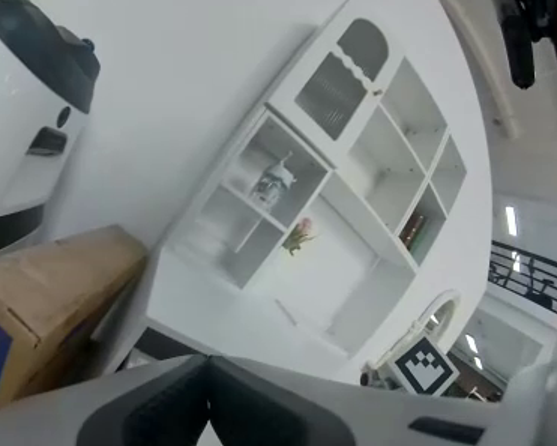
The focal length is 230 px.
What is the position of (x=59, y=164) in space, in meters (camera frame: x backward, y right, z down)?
(-0.423, -0.573, -0.183)

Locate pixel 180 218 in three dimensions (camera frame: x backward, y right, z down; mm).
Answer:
(-618, -280, -17)

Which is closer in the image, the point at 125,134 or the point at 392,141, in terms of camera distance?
the point at 125,134

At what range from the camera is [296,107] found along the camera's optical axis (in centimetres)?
66.2

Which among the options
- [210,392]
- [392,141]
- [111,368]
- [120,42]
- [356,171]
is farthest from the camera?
[356,171]

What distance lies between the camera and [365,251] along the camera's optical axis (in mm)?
1221

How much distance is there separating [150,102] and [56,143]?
1.345ft

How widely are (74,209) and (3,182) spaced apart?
1.517 feet

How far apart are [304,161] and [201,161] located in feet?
1.185

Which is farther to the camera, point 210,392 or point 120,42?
point 120,42

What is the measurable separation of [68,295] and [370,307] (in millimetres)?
1228

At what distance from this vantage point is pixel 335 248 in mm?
1128

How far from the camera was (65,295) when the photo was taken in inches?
9.43

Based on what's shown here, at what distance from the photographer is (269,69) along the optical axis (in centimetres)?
83.8

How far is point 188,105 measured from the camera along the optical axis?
739mm

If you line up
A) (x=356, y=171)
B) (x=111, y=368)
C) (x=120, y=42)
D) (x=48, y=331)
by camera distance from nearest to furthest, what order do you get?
1. (x=48, y=331)
2. (x=111, y=368)
3. (x=120, y=42)
4. (x=356, y=171)

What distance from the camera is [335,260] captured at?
1.142m

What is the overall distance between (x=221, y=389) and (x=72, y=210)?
2.968 feet

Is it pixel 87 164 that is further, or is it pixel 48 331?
pixel 87 164

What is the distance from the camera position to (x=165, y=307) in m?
0.316

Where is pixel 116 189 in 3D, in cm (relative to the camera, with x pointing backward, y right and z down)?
(-67.7, -57.2, -13.5)

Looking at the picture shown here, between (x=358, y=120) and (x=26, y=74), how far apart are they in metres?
0.871

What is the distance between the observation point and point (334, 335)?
45.51 inches
